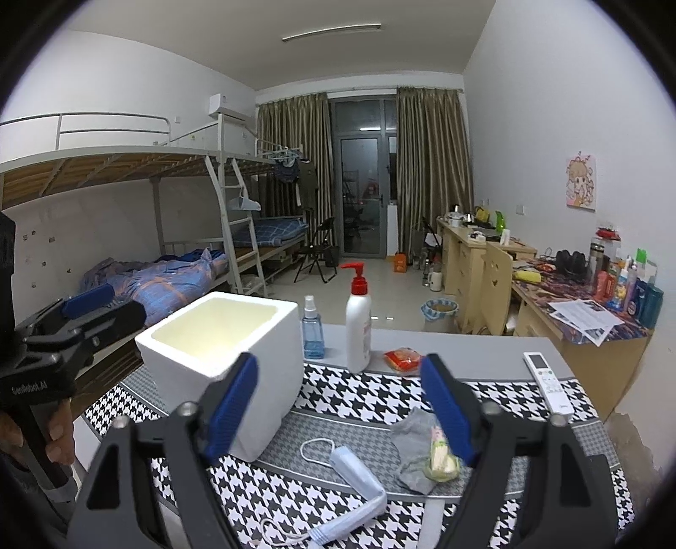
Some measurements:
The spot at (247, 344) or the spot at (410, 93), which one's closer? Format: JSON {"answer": "spot at (247, 344)"}
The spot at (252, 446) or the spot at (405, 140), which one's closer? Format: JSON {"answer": "spot at (252, 446)"}
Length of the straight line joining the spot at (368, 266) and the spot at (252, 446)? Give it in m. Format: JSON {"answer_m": 3.56}
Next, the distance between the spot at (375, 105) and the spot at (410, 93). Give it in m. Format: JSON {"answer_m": 0.61}
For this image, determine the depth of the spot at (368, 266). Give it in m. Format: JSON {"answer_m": 3.75}
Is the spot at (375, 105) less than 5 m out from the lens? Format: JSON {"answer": true}
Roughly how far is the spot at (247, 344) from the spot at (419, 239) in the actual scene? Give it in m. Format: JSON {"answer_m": 3.42}
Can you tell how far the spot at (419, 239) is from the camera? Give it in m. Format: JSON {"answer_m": 3.38}
